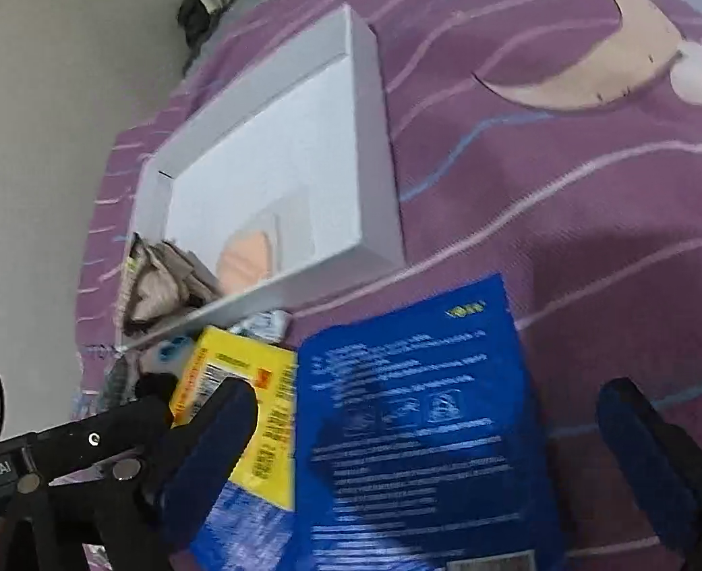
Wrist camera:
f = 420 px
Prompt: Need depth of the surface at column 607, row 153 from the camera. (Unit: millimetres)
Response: 126 mm

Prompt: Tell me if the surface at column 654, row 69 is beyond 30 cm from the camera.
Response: No

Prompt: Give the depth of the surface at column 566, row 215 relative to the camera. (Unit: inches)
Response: 5.2 in

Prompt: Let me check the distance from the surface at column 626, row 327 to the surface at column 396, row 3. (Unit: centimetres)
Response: 26.0 cm

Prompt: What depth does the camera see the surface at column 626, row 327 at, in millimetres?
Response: 109 mm

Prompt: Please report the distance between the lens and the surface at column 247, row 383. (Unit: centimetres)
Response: 10.7 cm

